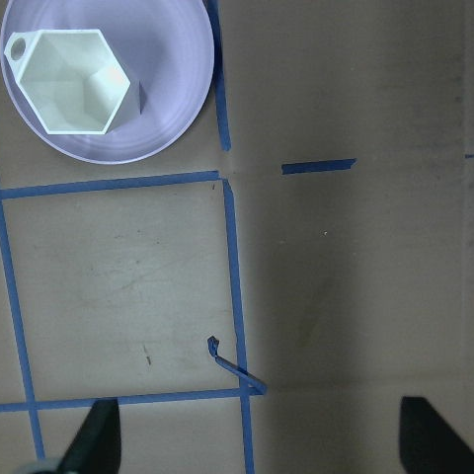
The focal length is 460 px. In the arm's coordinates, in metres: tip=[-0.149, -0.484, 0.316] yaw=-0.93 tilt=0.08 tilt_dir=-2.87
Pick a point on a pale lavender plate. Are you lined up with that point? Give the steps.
Pale lavender plate: at (161, 37)
Going straight down, the gripper lands at: (247, 240)
Gap right in the image ≈ -0.080 m
Gap up in the image ≈ 0.197 m
Image right, in the arm's axes = (cos(yaw), sin(yaw)) = (cos(-0.93), sin(-0.93)) = (0.598, -0.802)
Image up, in the arm's axes = (-sin(yaw), cos(yaw)) = (0.802, 0.598)
Move = gap right * image right + gap up * image up = -0.080 * (0.598, -0.802) + 0.197 * (0.802, 0.598) = (0.110, 0.182) m
Goal = tip + move = (-0.149, -0.484) + (0.110, 0.182) = (-0.039, -0.302) m
Length of the move = sqrt(0.110^2 + 0.182^2) = 0.213 m
Lined up (within 0.02 m)? 0.213 >= 0.02, so no
